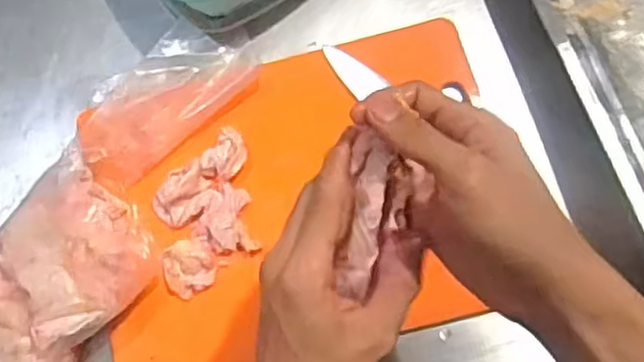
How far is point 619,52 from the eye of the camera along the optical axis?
0.62 m

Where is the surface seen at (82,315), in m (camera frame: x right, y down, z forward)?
(-0.182, 0.100, 0.503)

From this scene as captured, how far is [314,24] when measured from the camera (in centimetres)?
62.1

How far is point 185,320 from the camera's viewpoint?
0.55 meters

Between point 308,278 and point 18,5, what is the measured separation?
0.45 meters

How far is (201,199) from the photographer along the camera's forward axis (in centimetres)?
56.3

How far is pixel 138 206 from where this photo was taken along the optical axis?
56.8 centimetres

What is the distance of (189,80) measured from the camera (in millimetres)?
574

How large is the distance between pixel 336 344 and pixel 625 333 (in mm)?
138

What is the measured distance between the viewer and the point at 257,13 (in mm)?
610

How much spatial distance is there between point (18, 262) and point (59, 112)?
0.510ft

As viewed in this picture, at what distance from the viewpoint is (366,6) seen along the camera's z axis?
0.63 meters

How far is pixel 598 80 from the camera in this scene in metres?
0.61

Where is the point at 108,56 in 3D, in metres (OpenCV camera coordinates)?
(-0.206, -0.120, 0.617)

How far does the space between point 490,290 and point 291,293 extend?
0.10 metres

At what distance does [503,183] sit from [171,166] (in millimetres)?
325

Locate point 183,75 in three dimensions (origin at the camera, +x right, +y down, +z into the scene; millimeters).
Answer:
(-123, -94, 572)
